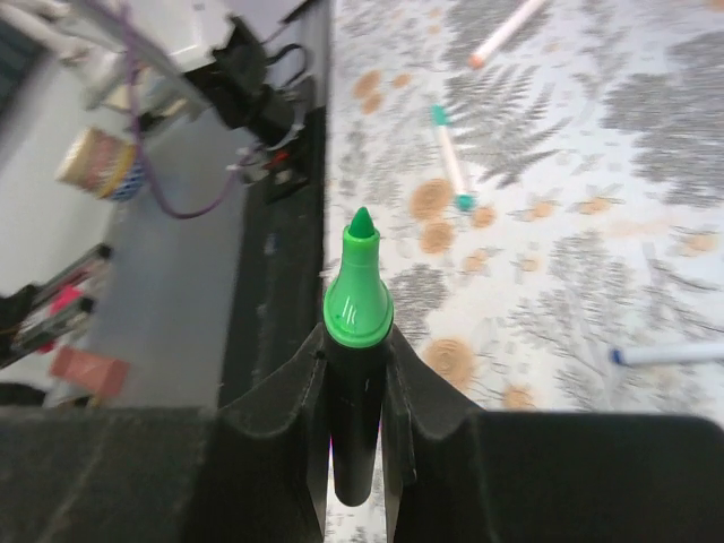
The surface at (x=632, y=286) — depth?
Around 25.1 centimetres.

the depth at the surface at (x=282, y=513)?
Close to 6.1 centimetres.

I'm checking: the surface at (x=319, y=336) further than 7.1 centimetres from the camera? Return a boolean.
true

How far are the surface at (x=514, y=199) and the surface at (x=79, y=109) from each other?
Close to 273.1 centimetres.

